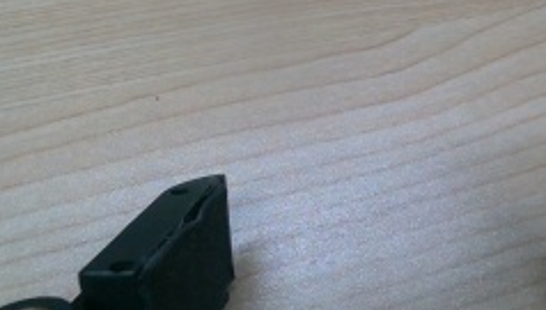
The distance between the lens and the surface at 235,3 is 15.1 centimetres.
Depth-wise, of the surface at 434,253 and the surface at 359,12, the nearer is the surface at 434,253.
Between the surface at 338,308 and the surface at 154,279, the object deeper in the scene is the surface at 338,308.
The surface at 200,249 sits 8.1 centimetres from the camera.
